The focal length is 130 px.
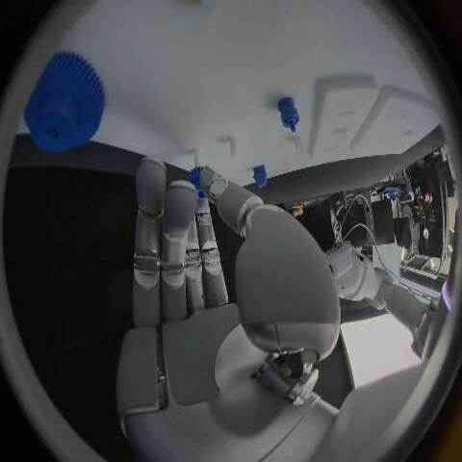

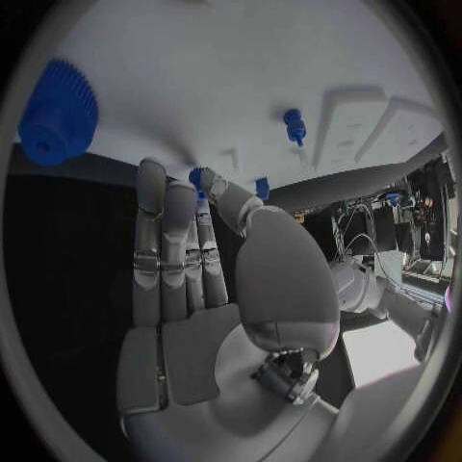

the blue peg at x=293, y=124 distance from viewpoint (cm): 7.3
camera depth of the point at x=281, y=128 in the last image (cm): 9.0
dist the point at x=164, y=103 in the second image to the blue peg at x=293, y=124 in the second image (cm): 8.5
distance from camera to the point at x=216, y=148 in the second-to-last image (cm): 13.5
